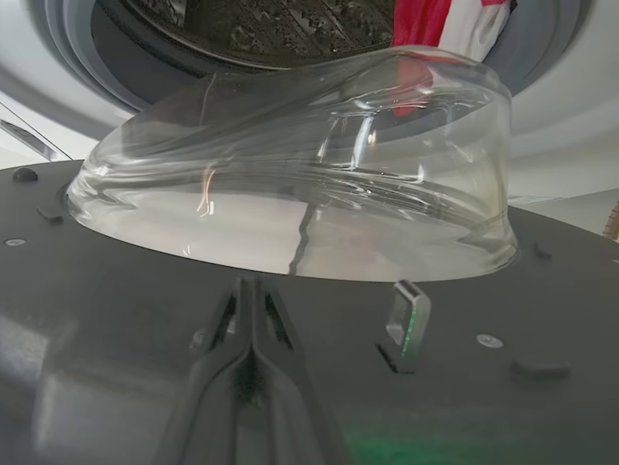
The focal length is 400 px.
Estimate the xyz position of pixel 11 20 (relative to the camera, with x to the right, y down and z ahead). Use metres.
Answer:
(-0.173, -0.125, 0.200)

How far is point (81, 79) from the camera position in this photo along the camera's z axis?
26.8 cm

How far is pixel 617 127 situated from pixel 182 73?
1.199ft

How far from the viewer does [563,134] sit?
0.378 metres

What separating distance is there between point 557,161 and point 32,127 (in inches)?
20.59

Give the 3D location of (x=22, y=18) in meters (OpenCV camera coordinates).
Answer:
(-0.164, -0.124, 0.198)

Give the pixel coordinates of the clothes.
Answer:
[446, 1]

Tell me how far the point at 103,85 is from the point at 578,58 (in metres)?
0.315

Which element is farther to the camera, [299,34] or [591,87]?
[299,34]

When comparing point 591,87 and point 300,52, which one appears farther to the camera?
point 300,52

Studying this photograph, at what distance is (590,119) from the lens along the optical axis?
0.347 meters

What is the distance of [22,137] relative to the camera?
0.374 meters

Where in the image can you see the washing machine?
[612, 96]

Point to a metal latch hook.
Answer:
(404, 321)

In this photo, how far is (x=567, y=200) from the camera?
66.7 cm

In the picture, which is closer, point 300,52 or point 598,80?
point 598,80

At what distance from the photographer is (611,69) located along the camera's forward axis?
277mm

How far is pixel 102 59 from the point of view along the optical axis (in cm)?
24.0

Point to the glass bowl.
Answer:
[303,176]

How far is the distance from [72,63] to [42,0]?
0.058m

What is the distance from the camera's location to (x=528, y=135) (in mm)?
389
